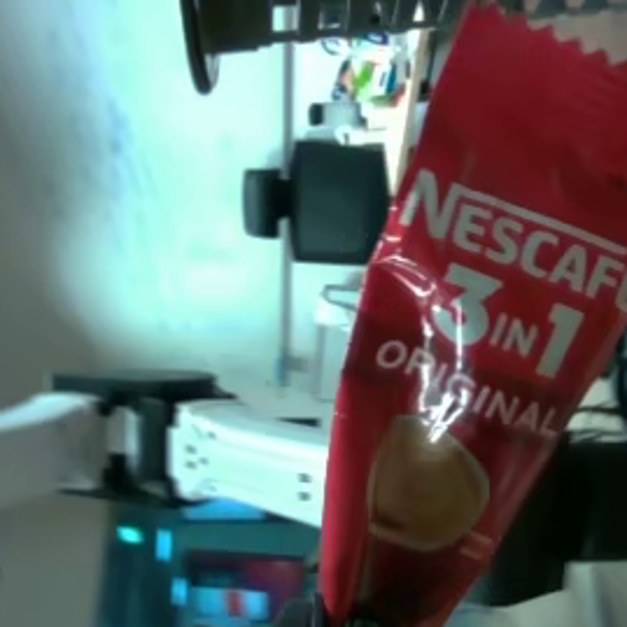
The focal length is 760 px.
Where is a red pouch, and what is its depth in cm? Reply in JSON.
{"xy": [576, 152], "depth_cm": 7.6}
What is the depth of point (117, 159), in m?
2.90
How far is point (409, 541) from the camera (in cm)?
8.6
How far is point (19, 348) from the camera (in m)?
3.64
